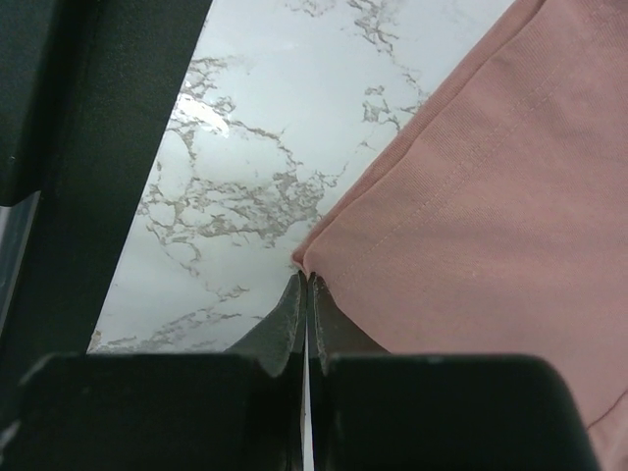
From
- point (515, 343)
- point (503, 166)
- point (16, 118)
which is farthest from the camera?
point (515, 343)

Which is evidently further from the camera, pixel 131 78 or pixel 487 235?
pixel 487 235

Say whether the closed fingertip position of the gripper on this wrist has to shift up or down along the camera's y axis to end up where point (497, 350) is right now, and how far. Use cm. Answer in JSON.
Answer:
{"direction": "down", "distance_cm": 3.1}

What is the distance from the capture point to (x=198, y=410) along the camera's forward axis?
0.03m

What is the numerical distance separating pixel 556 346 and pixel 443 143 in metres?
0.11

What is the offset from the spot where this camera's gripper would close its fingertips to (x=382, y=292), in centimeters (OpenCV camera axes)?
(3.0, 0.2, 0.7)

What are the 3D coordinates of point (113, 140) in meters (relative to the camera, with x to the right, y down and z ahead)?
(-0.067, -0.032, 0.128)

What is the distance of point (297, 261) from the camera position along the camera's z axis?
14.9cm

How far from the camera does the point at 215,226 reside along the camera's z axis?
14.1cm

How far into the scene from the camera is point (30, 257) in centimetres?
14.0

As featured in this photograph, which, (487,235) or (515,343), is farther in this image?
(515,343)

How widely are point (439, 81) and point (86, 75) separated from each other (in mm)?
115

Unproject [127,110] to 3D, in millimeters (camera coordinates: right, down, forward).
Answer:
(-61, -41, 124)

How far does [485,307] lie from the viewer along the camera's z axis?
16.3 cm

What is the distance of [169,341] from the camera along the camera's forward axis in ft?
0.51

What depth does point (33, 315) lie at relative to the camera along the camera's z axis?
0.15 metres

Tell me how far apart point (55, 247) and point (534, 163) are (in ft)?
0.59

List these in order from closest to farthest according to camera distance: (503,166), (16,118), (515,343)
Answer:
(16,118), (503,166), (515,343)

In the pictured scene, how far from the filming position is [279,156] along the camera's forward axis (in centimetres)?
13.4

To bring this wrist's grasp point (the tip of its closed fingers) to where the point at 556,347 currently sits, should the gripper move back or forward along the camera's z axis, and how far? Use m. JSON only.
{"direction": "forward", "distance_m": 0.027}

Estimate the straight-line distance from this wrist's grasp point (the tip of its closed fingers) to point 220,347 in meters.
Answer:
0.05

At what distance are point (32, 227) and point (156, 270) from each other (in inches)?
1.80

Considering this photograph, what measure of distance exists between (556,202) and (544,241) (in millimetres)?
16

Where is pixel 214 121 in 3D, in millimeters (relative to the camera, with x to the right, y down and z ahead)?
(-33, -38, 127)

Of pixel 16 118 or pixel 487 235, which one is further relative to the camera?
pixel 487 235

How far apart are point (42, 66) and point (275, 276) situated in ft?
0.34

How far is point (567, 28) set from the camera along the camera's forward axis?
0.422 feet
